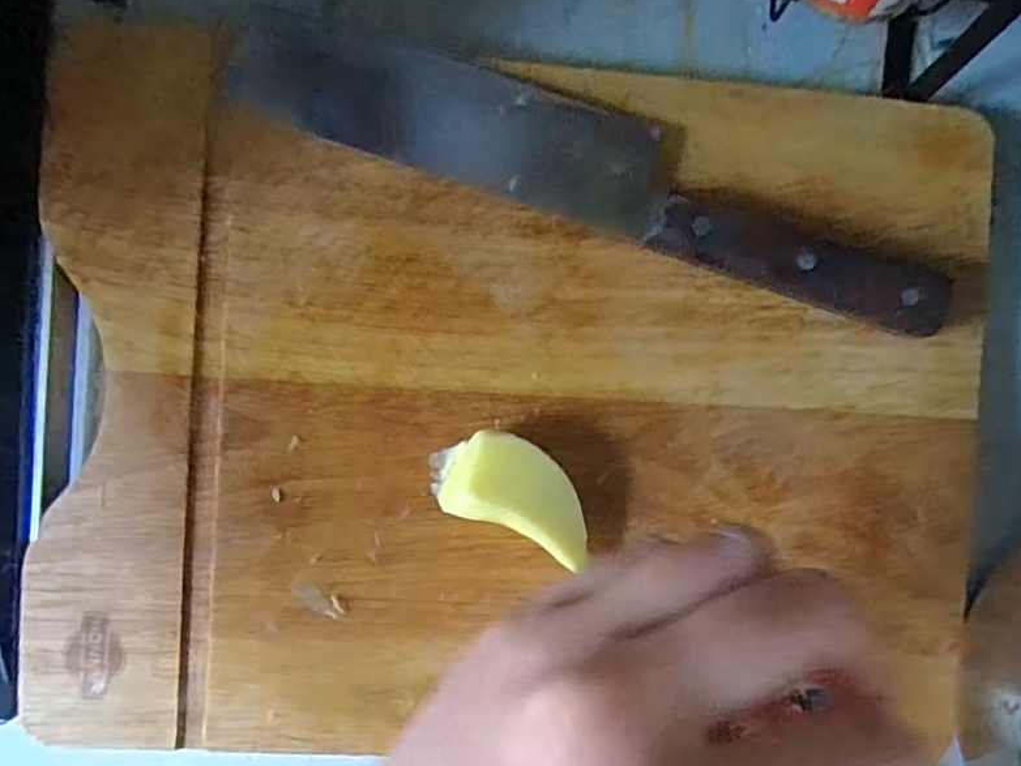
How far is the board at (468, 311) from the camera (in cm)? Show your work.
Edges: (39, 220), (989, 220)
Actual size across the line of sight ≈ 38.3 cm
Size in the image = 989 − 39 = 950 px
Focal length ≈ 730 px
Distance = focal length × actual size ÷ size in the image = 730 × 38.3 ÷ 950 = 29.4 cm
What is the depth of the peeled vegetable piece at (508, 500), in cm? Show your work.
Edges: (429, 458), (587, 533)
Actual size across the line of sight ≈ 6.8 cm
Size in the image = √((587 − 429)² + (533 − 458)²) = 175 px
Distance = focal length × actual size ÷ size in the image = 730 × 6.8 ÷ 175 = 28.4 cm
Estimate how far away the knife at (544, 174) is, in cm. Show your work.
Edges: (233, 44), (952, 285)
Actual size across the line of sight ≈ 29.4 cm
Size in the image = √((952 − 233)² + (285 − 44)²) = 758 px
Distance = focal length × actual size ÷ size in the image = 730 × 29.4 ÷ 758 = 28.3 cm
